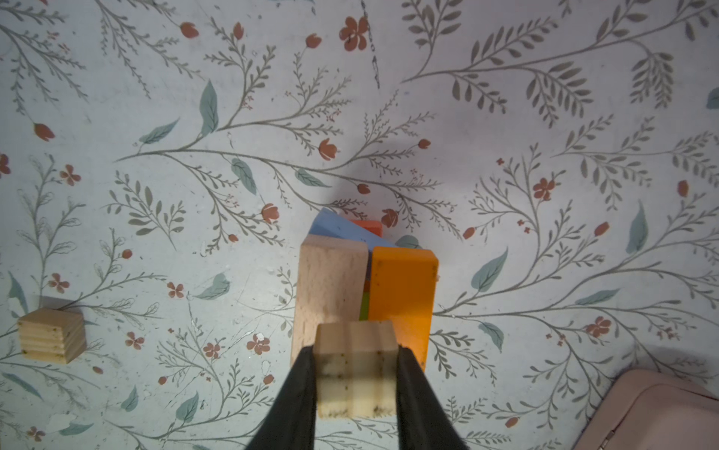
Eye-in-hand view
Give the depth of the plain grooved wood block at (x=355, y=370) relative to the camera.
3.4 inches
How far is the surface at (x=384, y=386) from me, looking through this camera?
3.4 inches
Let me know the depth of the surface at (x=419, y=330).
4.5 inches
